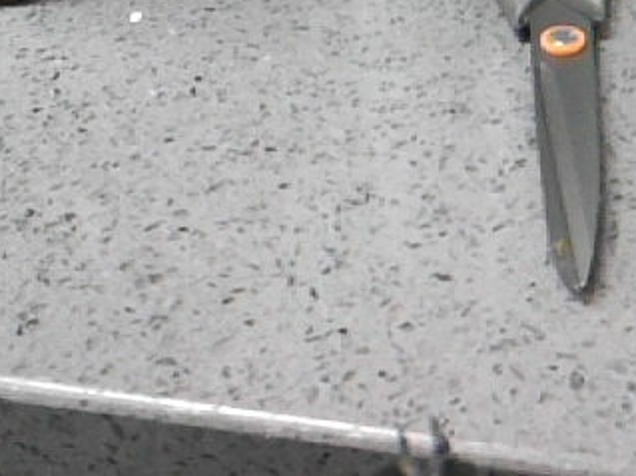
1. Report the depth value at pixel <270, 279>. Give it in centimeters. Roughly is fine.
Roughly 19 centimeters from the viewpoint.
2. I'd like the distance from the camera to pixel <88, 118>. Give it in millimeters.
238 millimeters.
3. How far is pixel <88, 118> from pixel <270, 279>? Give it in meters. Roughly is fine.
Roughly 0.08 meters in a straight line.
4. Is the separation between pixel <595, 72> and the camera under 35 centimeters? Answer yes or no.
Yes
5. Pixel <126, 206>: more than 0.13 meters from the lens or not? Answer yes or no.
Yes
